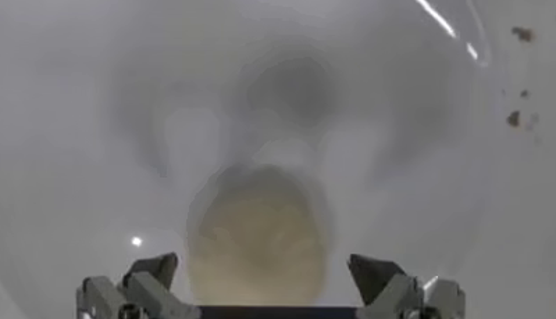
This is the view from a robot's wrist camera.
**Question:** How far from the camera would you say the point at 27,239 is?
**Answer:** 26.0 cm

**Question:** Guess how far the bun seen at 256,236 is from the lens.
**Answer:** 28.1 cm

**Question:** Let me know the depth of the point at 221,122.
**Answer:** 27.7 cm

